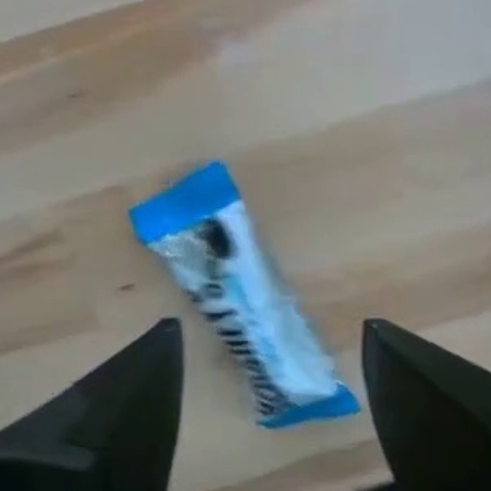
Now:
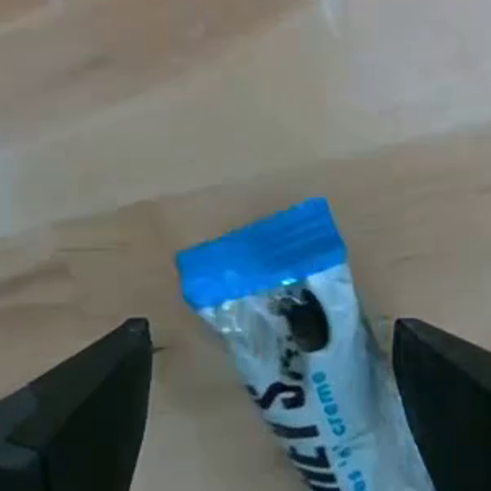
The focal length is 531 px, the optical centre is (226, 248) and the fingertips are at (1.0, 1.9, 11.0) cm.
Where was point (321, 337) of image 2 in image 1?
[230, 250]
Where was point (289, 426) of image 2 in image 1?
[216, 312]
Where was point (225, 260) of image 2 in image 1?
[162, 209]
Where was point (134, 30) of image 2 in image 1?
[103, 73]
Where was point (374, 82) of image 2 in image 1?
[261, 99]
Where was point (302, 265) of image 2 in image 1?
[212, 205]
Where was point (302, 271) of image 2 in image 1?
[212, 209]
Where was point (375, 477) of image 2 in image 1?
[279, 340]
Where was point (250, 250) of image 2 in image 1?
[178, 200]
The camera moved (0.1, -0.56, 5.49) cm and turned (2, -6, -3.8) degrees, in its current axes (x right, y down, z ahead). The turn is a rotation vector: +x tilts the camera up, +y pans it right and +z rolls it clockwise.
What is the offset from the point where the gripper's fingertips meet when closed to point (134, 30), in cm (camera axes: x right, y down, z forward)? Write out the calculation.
In image 1: (103, 73)
Lens distortion: small
Corrected for the turn = (103, 73) rotated by (-2, 6, 3.8) degrees = (172, 90)
Shift in y = 90 - 30 = 60 px
Pixels from centre = 90 - 248 = -158 px
Depth = (focal length · move down - pixels from centre · move ahead) / shift = (531 · (-0.56) - (-158) · 5.49) / 60 = (-297.36 - (-867.42)) / 60 = 570.06 / 60 = 9.5 cm
Right of the camera = (x - centre x) · depth / focal length = (134 - 226) · 9.5 / 531 = -1.6 cm
Down from the camera = (y - centre y) · depth / focal length = (30 - 248) · 9.5 / 531 = -3.9 cm
Offset = (right, down, depth) - fingertips = (-1.6, -3.9, 9.5) - (1.0, 1.9, 11.0) = (-2.6, -5.8, -1.5) cm
Would the fingertips close on that exact spot? no
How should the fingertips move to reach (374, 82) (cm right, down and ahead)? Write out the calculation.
In image 1: (261, 99)
Lens distortion: small
Corrected for the turn = (261, 99) rotated by (-2, 6, 3.8) degrees = (326, 121)
Shift in x = 326 - 374 = -48 px
Pixels from centre = 326 - 226 = 100 px
Depth = (focal length · move right - pixels from centre · move ahead) / shift = (531 · 0.1 - 100 · 5.49) / (-48) = (53.1 - 549) / (-48) = -495.9 / (-48) = 10.3 cm
Right of the camera = (x - centre x) · depth / focal length = (374 - 226) · 10.3 / 531 = 2.9 cm
Down from the camera = (y - centre y) · depth / focal length = (82 - 248) · 10.3 / 531 = -3.2 cm
Offset = (right, down, depth) - fingertips = (2.9, -3.2, 10.3) - (1.0, 1.9, 11.0) = (1.9, -5.1, -0.7) cm
Would the fingertips close on that exact spot? no
